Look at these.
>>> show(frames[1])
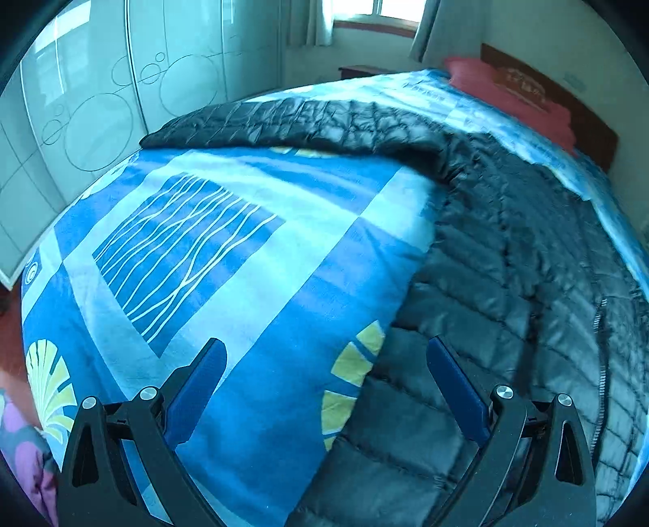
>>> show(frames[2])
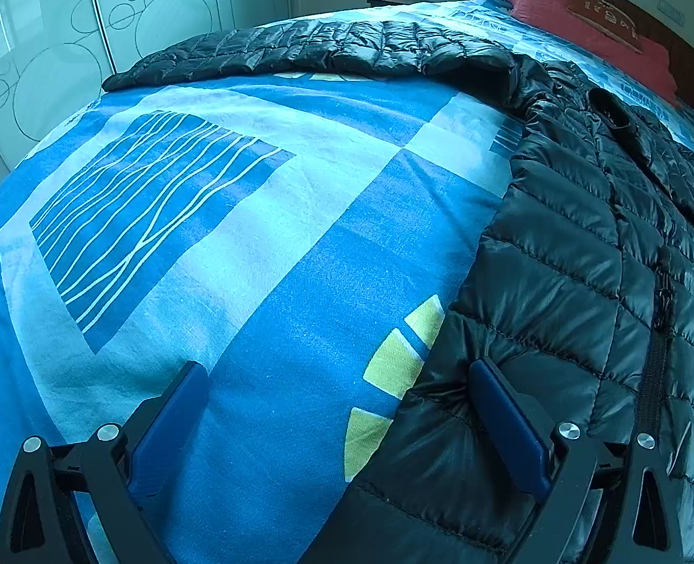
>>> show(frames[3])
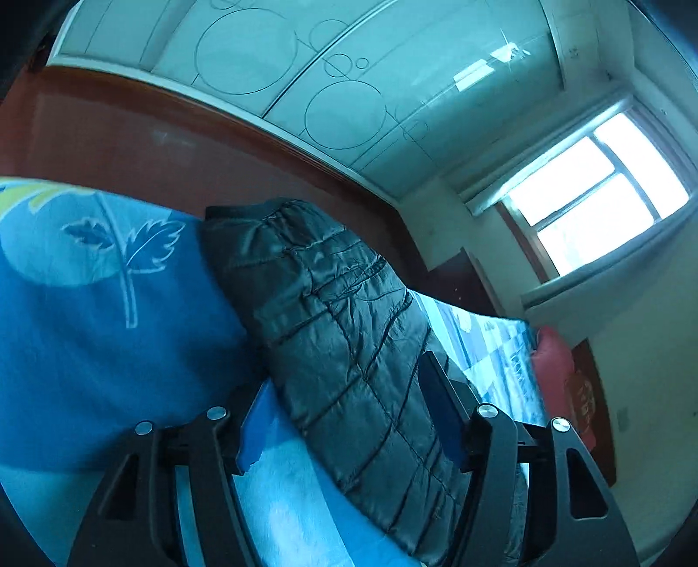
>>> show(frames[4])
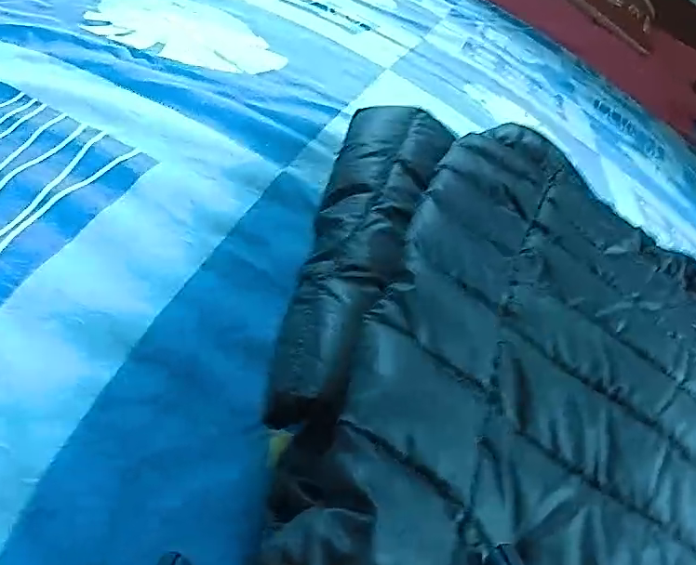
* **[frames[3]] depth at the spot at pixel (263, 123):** 52 in
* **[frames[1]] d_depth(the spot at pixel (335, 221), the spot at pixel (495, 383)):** 3 in
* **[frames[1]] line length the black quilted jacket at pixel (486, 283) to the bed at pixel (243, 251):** 7 in
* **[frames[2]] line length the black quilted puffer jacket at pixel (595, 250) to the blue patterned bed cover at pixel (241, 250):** 7 in
